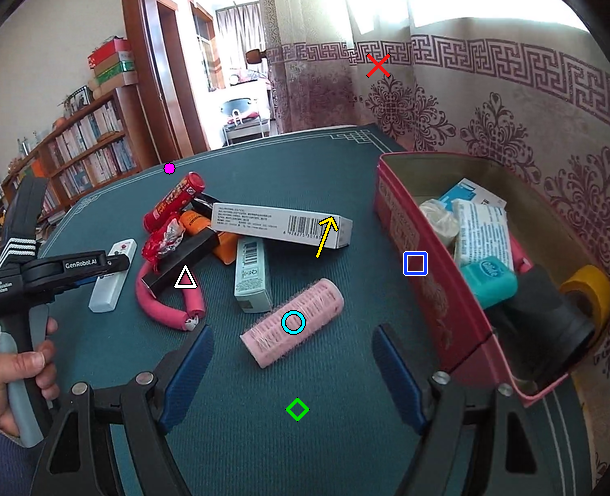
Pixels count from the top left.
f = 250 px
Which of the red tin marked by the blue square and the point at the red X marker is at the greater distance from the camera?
point at the red X marker

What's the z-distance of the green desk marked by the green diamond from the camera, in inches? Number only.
5.0

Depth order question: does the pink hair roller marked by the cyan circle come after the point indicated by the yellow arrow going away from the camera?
No.

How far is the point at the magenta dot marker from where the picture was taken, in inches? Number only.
18.0

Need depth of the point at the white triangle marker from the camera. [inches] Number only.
8.0

